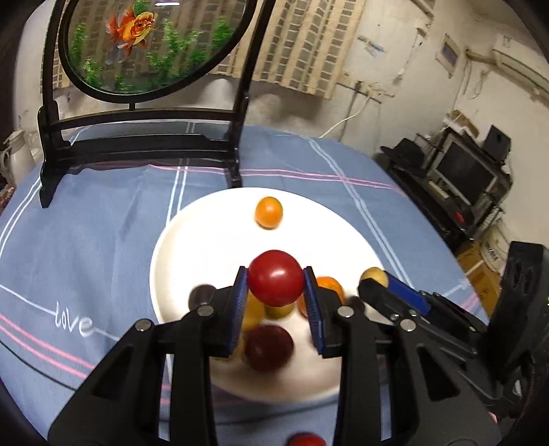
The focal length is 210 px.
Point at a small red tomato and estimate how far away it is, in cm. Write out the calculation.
Pixel: (275, 274)
Opposite edges: (255, 257), (296, 299)
Span in the image = √((296 - 255)² + (299 - 257)²) = 59 px
Physical span ≈ 3.2 cm
Distance = focal length · physical span / span in the image = 210 · 3.2 / 59 = 11.4 cm
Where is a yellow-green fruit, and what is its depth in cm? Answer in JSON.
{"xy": [275, 313], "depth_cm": 17.6}
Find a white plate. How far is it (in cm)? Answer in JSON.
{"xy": [214, 236], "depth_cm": 23.4}
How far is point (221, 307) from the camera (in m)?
0.08
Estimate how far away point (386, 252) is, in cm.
29.7
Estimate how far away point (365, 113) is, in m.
1.02
